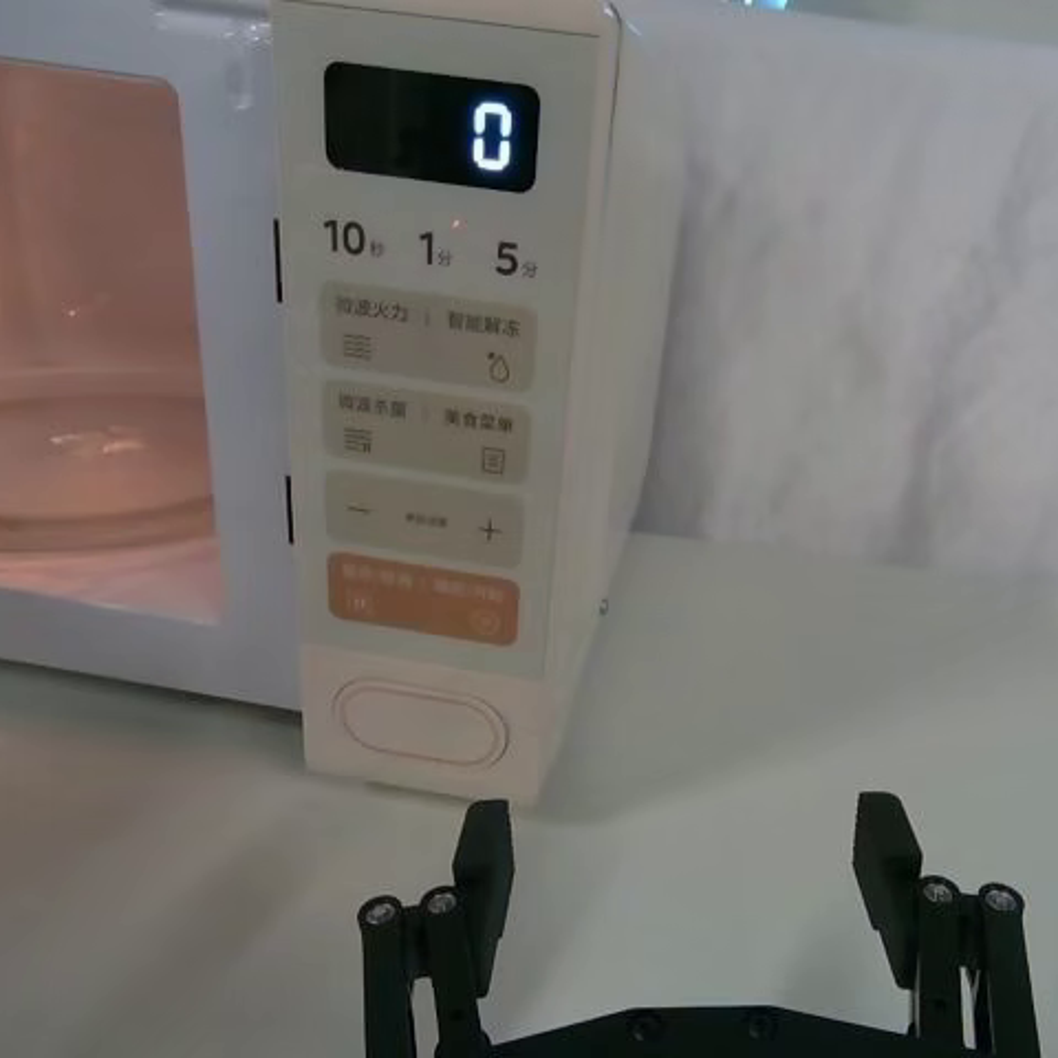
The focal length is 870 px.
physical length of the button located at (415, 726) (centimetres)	5.7
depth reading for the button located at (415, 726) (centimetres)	28.0
